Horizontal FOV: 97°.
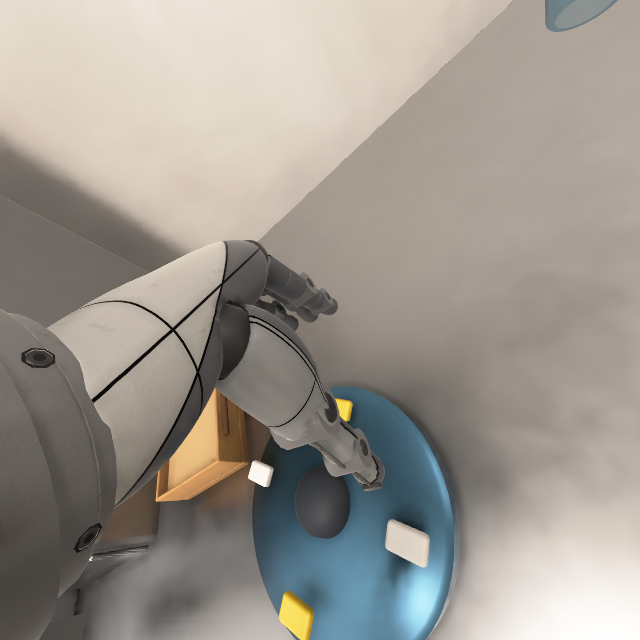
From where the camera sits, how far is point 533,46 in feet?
1.138

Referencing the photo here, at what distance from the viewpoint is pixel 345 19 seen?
2.042ft

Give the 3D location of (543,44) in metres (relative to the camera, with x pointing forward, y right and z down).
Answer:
(0.339, 0.271, -0.334)

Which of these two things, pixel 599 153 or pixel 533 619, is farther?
pixel 599 153

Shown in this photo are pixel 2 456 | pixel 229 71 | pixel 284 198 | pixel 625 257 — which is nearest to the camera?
pixel 2 456

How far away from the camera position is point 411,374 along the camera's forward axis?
0.269 m

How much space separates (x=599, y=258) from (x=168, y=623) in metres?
0.561

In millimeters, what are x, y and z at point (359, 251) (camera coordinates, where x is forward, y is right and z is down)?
(380, 54, -93)

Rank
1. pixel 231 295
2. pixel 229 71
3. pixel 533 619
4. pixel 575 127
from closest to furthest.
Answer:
pixel 231 295 → pixel 533 619 → pixel 575 127 → pixel 229 71

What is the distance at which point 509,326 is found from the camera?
236 mm

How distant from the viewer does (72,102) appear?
59.6 centimetres

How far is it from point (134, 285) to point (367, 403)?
22.4 centimetres

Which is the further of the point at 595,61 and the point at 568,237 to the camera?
the point at 595,61

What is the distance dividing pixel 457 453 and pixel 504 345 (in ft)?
0.316

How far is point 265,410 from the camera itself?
9.4 centimetres

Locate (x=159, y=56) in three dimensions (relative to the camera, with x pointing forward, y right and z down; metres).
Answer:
(0.584, -0.335, -0.551)

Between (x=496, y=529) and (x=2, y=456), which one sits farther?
(x=496, y=529)

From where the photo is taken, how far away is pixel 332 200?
0.468 metres

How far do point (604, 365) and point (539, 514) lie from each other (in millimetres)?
109

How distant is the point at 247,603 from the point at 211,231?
87.0 cm

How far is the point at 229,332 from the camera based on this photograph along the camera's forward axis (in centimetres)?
8.2

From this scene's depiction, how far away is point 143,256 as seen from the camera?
87.9cm
